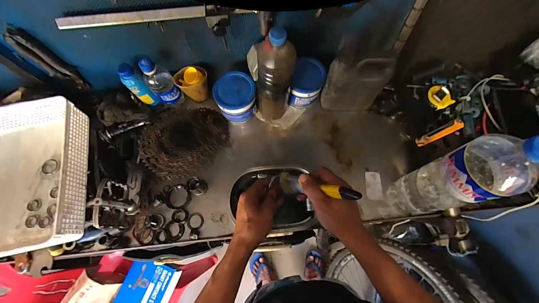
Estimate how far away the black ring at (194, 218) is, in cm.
55.8
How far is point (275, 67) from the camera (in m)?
0.489
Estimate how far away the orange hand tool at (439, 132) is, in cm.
53.7
